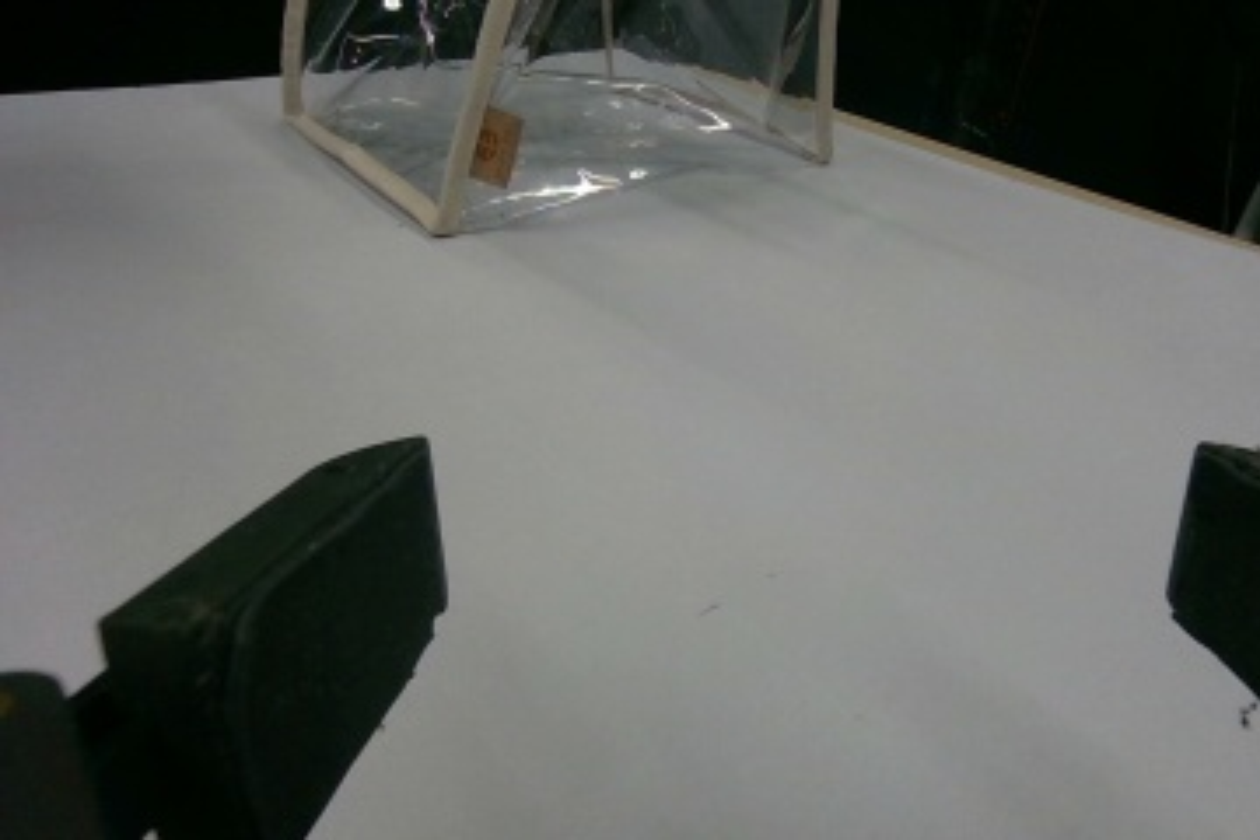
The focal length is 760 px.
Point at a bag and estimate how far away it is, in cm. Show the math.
Position in the image: (596, 78)
Endpoints: (288, 117), (827, 117)
Span in the image = 827 - 288 = 539 px
Real span ≈ 31.5 cm
Depth = focal length * real span / span in the image = 760 * 31.5 / 539 = 44.4 cm
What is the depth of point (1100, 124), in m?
1.722
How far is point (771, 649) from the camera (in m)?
0.174
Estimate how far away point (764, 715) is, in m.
0.160
